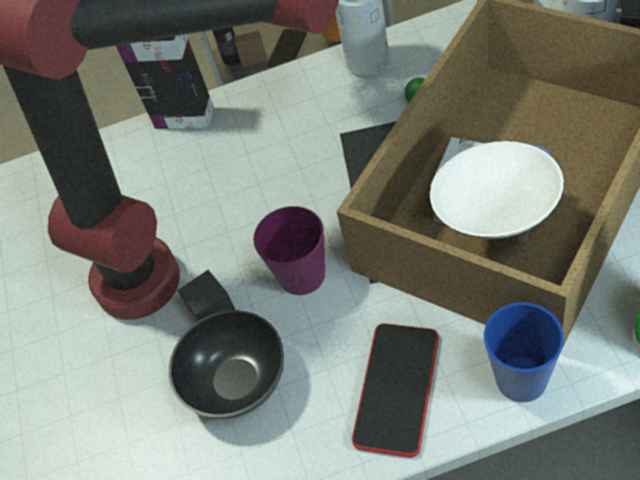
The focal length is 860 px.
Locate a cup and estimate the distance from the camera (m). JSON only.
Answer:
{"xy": [523, 348], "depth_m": 0.919}

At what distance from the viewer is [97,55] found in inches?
105.78

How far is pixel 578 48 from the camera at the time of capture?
1.082m

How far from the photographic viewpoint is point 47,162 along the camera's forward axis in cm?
88.1

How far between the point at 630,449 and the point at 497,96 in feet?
2.964

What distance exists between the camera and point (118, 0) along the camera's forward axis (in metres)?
0.800

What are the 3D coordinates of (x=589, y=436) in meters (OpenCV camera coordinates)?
(0.542, 0.395, 1.739)

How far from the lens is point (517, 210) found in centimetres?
94.4

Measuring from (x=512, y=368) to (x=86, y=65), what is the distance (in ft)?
7.069

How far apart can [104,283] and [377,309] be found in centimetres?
33.2

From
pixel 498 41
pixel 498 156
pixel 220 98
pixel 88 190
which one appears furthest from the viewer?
pixel 220 98

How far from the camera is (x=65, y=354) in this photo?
1038mm

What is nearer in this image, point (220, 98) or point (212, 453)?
point (212, 453)

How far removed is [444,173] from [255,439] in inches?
14.24

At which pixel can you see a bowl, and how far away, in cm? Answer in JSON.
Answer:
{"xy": [226, 364], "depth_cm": 98.9}

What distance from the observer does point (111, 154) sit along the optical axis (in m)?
1.220

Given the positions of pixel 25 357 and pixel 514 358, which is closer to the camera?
pixel 514 358

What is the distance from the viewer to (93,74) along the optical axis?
2.638 metres

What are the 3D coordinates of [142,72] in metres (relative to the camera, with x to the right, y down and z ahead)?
(-0.234, -0.221, 1.142)
